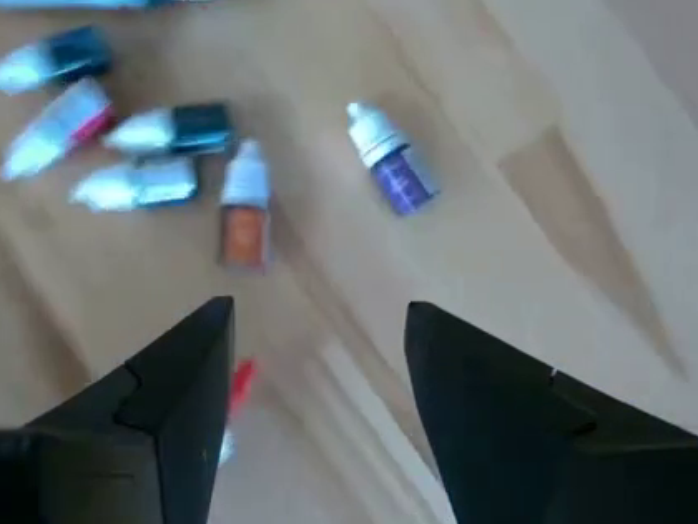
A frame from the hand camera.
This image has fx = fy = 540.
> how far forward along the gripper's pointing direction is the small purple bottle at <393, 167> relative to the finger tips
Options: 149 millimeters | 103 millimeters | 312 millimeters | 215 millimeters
103 millimeters
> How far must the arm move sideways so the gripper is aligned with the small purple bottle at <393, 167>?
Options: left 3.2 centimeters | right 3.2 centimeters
right 3.2 centimeters
